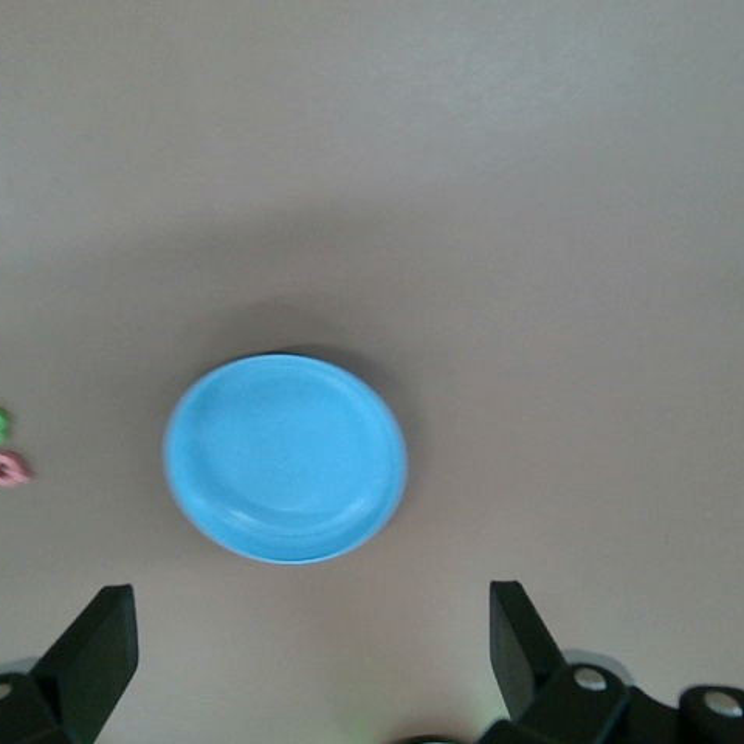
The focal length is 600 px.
<question>Distance the end effector must still advance to come level with the blue plate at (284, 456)?
[1] 7.4in
[2] 14.0in</question>
<answer>[2]</answer>
<question>Is the blue plate on the left or right of the gripper as seen in the photo?
[1] right
[2] left</question>
<answer>[2]</answer>
